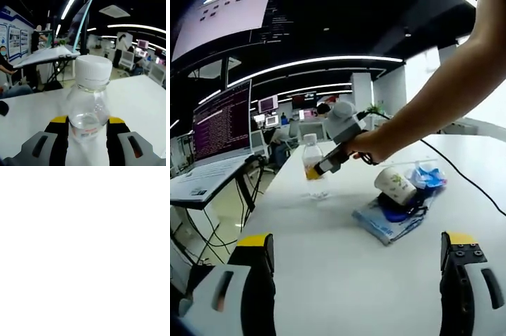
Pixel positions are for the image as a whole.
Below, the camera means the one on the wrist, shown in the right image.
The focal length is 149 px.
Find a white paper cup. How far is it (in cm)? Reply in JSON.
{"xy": [395, 185], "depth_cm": 31.5}
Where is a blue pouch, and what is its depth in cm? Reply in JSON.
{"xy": [390, 217], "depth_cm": 30.4}
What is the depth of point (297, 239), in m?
0.270
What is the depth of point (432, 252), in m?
0.211
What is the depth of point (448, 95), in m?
0.176
